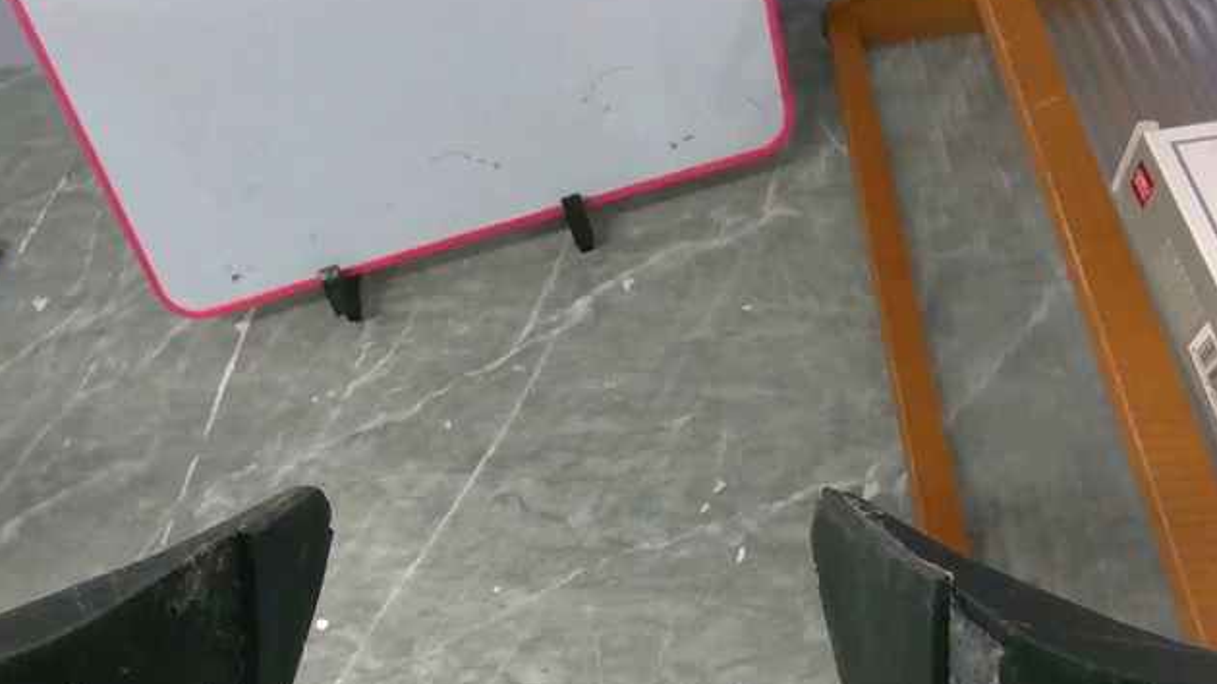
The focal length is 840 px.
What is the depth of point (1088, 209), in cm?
30.8
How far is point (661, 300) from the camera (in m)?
0.518
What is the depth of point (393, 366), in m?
0.529
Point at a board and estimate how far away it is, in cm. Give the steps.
Location: (344, 103)
Opposite edges: (76, 128), (787, 128)
Span in pixels = 787 - 76 = 711 px
True span ≈ 42.8 cm
Depth = focal length × true span / span in pixels = 840 × 42.8 / 711 = 50.6 cm
